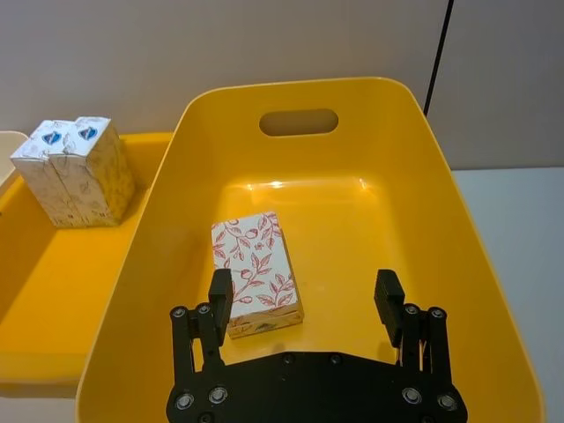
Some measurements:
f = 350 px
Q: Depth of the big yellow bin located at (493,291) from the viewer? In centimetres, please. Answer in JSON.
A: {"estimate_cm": 17.7}
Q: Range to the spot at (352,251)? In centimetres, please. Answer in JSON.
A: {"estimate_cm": 33.8}
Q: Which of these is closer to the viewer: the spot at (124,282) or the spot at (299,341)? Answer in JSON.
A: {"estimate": "spot at (124,282)"}
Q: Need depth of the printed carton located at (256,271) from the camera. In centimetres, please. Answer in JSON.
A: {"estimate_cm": 28.4}
